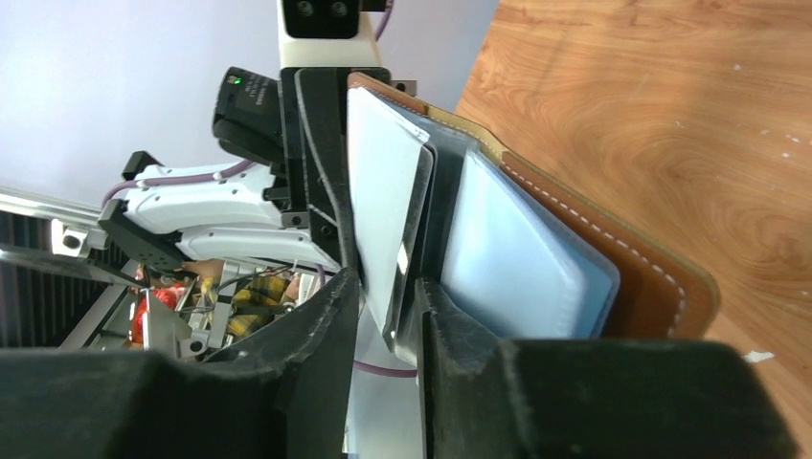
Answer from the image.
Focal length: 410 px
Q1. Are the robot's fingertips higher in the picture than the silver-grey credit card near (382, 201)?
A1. No

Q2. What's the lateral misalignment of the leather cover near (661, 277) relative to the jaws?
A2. 5.5 centimeters right

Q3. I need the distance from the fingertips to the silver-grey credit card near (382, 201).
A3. About 2.9 centimeters

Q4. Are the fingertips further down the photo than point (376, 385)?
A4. No

